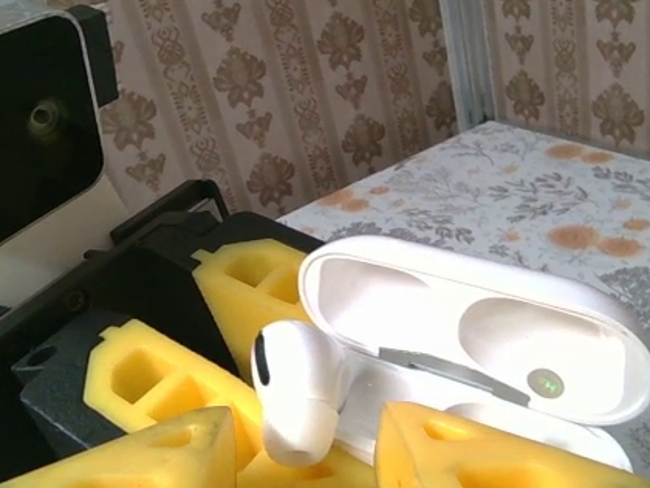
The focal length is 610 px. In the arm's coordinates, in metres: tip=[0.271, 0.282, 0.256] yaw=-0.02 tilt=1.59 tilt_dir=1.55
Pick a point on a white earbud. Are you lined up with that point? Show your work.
White earbud: pixel (301, 369)
Spot straight below the gripper: (310, 433)
Gap right in the image ~ 0.001 m
Gap up in the image ~ 0.000 m
Image right, in the arm's axes = (cos(yaw), sin(yaw)) = (cos(-0.02), sin(-0.02)) = (1.000, -0.020)
Image up, in the arm's axes = (-sin(yaw), cos(yaw)) = (0.020, 1.000)
Move = gap right * image right + gap up * image up = 0.001 * (1.000, -0.020) + 0.000 * (0.020, 1.000) = (0.001, 0.000) m
Target = tip + move = (0.271, 0.282) + (0.001, 0.000) = (0.272, 0.282) m
Distance to move = sqrt(0.001**2 + 0.000**2) = 0.001 m
Lined up (within 0.02 m)? 0.001 < 0.02, so yes
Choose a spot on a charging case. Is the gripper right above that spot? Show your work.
Charging case: pixel (554, 338)
Spot straight below the gripper: (310, 433)
Gap right in the image ~ 0.040 m
Gap up in the image ~ 0.005 m
Image right, in the arm's axes = (cos(yaw), sin(yaw)) = (cos(-0.02), sin(-0.02)) = (1.000, -0.020)
Image up, in the arm's axes = (-sin(yaw), cos(yaw)) = (0.020, 1.000)
Move = gap right * image right + gap up * image up = 0.040 * (1.000, -0.020) + 0.005 * (0.020, 1.000) = (0.040, 0.004) m
Target = tip + move = (0.271, 0.282) + (0.040, 0.004) = (0.311, 0.286) m
Distance to move = sqrt(0.040**2 + 0.004**2) = 0.040 m
Lined up (within 0.02 m)? 0.040 >= 0.02, so no
